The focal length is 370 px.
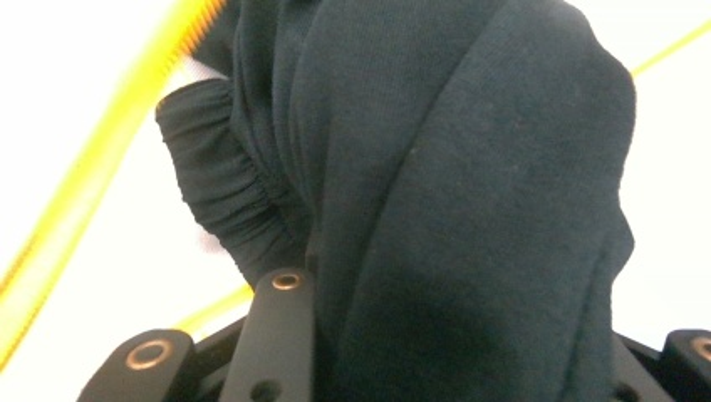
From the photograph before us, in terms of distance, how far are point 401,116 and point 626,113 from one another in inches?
1.40

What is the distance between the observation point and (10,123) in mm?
106

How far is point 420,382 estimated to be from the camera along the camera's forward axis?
0.06 m

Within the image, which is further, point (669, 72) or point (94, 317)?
point (669, 72)

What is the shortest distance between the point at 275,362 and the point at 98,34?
12.3 centimetres

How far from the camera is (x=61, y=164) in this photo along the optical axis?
0.360ft

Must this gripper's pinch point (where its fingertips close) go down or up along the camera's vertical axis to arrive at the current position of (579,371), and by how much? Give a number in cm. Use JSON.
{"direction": "down", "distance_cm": 1.9}

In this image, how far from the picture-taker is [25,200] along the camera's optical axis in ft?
0.34

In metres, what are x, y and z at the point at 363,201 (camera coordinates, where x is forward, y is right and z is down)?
(0.066, 0.001, 0.000)

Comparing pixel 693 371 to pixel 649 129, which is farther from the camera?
pixel 649 129

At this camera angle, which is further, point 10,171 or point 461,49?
point 10,171

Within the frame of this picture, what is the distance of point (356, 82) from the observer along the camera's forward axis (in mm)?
68

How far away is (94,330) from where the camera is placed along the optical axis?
4.26 inches

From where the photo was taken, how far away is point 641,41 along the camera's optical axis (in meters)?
0.23

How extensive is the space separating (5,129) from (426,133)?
0.12 meters

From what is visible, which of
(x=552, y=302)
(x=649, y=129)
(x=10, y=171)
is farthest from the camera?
(x=649, y=129)

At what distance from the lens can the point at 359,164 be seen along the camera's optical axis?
0.219 ft

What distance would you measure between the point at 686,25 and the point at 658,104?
0.247 feet

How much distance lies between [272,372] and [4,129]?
111mm

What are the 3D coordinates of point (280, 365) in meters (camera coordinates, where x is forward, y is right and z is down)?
(0.061, -0.013, 0.028)

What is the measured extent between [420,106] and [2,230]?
11.8 centimetres

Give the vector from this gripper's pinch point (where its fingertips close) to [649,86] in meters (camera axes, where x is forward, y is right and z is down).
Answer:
(0.116, 0.178, -0.081)

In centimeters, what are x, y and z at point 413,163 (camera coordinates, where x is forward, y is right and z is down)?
(6.0, 1.0, -0.6)

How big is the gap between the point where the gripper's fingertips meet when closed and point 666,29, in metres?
0.27

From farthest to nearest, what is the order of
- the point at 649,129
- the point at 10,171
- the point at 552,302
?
1. the point at 649,129
2. the point at 10,171
3. the point at 552,302

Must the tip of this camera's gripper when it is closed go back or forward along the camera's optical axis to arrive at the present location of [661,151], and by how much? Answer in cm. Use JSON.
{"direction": "forward", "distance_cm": 11.3}

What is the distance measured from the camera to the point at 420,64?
64 millimetres
